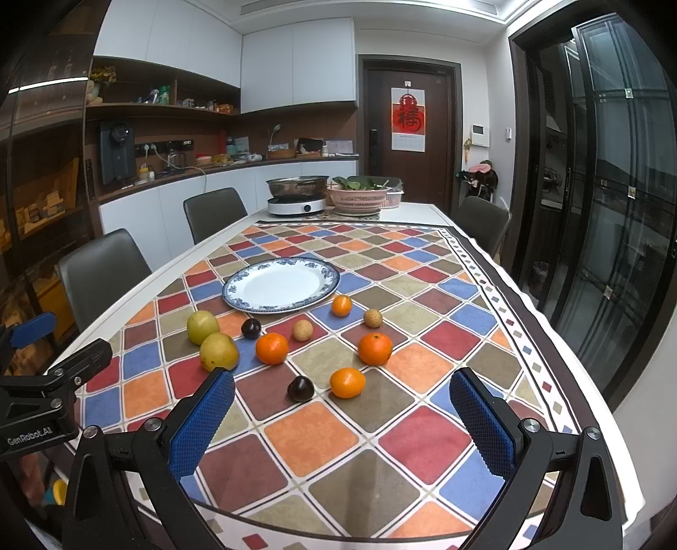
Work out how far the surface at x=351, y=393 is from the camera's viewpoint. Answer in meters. 0.244 meters
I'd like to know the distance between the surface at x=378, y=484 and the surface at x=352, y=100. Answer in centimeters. 222.8 centimeters
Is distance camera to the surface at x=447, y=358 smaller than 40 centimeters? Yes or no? Yes
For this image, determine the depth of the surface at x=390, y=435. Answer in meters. 0.213 meters
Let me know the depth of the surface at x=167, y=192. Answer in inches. 41.9 inches
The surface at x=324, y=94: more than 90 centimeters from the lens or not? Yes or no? Yes
